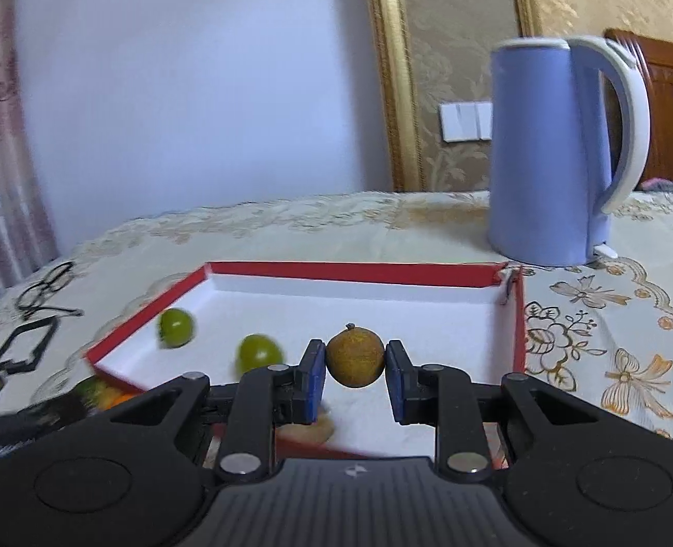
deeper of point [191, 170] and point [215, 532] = Point [191, 170].
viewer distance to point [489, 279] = 31 cm.
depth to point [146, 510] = 4 cm.
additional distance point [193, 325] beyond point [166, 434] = 27 cm.
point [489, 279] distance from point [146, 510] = 31 cm.
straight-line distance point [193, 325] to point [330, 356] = 24 cm.
